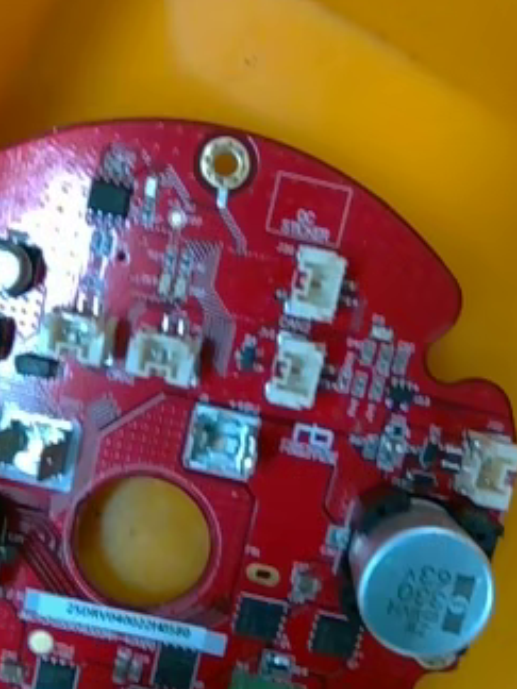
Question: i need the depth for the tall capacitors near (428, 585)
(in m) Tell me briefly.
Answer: The tall capacitors near (428, 585) appears at a camera distance of 0.092 metres.

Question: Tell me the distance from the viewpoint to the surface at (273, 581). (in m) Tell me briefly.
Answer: The distance from the camera to the surface at (273, 581) is 0.109 metres.

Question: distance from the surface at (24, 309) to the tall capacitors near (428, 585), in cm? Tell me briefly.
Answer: The surface at (24, 309) and the tall capacitors near (428, 585) are 6.0 centimetres apart.

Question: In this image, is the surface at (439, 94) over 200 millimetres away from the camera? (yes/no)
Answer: No

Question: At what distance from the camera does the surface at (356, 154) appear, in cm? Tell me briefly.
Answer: The z-distance from the camera to the surface at (356, 154) is 12.2 centimetres.

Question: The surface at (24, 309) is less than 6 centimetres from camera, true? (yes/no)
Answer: No

